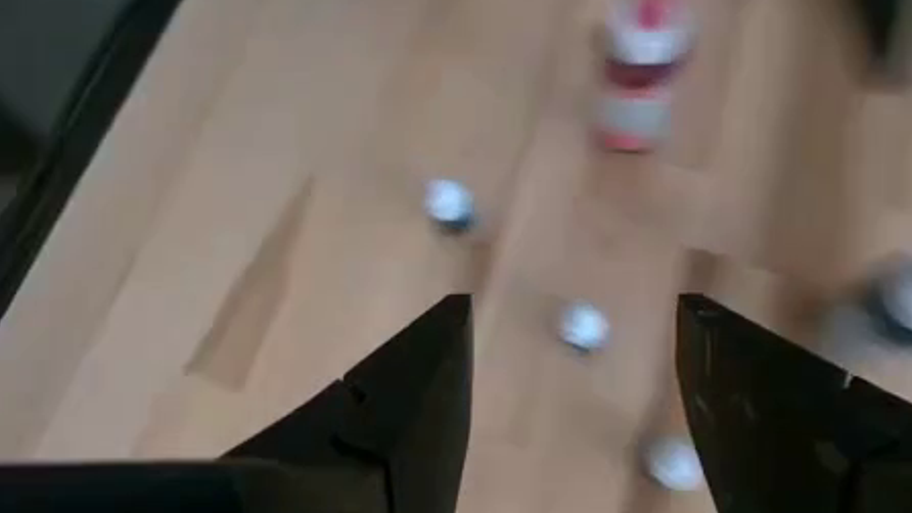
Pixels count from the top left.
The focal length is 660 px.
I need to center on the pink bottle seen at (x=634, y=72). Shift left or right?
right

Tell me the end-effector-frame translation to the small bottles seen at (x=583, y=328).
right: 0.016 metres / down: 0.091 metres / forward: 0.147 metres

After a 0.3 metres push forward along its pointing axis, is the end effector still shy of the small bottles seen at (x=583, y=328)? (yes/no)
no

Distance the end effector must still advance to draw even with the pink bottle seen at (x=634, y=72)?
around 0.177 metres

